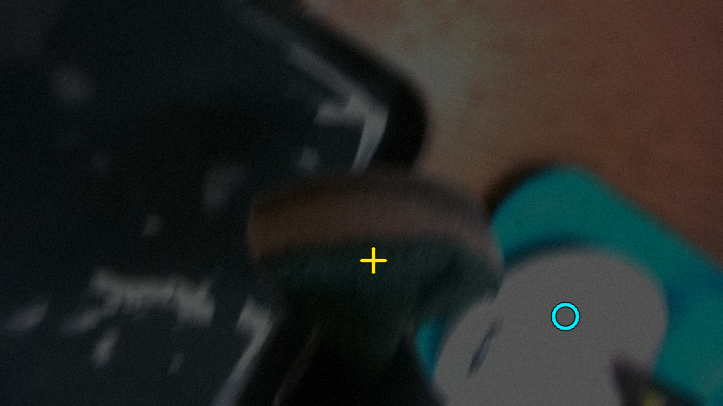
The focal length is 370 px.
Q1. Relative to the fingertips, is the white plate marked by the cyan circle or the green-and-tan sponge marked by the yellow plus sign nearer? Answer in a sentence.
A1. It would be the green-and-tan sponge.

